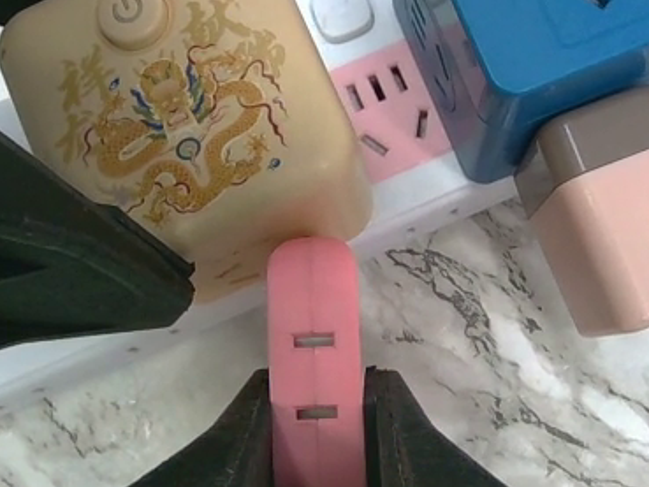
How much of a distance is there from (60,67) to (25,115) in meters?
0.01

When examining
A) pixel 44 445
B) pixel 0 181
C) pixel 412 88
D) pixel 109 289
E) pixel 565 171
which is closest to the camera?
pixel 0 181

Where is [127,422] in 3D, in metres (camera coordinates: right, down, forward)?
(-0.059, 0.054, 0.207)

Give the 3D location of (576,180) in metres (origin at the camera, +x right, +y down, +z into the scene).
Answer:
(0.048, -0.012, 0.131)

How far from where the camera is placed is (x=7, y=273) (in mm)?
96

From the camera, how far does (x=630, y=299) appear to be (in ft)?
0.41

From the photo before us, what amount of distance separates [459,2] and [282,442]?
8.4cm

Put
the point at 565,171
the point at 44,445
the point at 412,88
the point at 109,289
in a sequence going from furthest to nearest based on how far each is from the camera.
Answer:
the point at 44,445 > the point at 412,88 > the point at 565,171 > the point at 109,289

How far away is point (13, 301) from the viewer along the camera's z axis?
0.11 m

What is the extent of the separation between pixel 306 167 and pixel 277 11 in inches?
1.17

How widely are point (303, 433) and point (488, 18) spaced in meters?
0.08

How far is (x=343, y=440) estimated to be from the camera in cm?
11.8

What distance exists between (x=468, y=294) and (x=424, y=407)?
0.04 meters

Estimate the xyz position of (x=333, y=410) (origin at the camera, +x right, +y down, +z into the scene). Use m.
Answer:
(0.002, 0.029, 0.120)

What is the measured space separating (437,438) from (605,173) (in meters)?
0.06

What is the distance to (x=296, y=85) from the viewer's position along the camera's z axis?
125mm

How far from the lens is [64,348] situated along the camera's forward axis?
0.19 m

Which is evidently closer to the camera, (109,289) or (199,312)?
(109,289)

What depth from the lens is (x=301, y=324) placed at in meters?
0.12

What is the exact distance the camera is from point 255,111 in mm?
125

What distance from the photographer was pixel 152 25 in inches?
5.07

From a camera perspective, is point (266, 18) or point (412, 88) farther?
point (412, 88)
